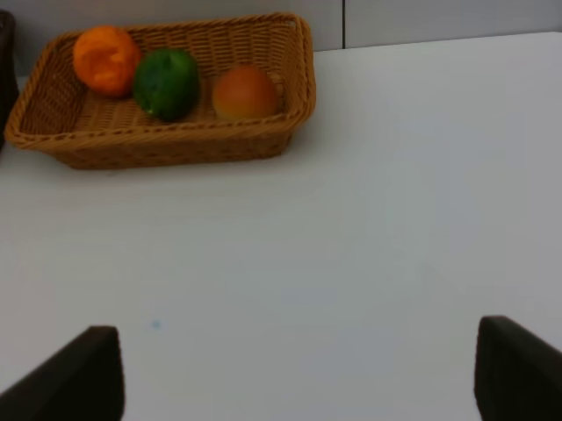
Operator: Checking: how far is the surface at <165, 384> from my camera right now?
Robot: Roughly 15.4 in
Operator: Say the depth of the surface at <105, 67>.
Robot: Roughly 22.3 in
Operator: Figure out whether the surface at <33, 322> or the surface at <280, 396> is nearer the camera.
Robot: The surface at <280, 396>
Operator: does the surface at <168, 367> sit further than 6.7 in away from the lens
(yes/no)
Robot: Yes
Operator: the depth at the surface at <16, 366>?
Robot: Roughly 16.3 in
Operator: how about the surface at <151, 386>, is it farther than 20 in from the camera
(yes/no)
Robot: No
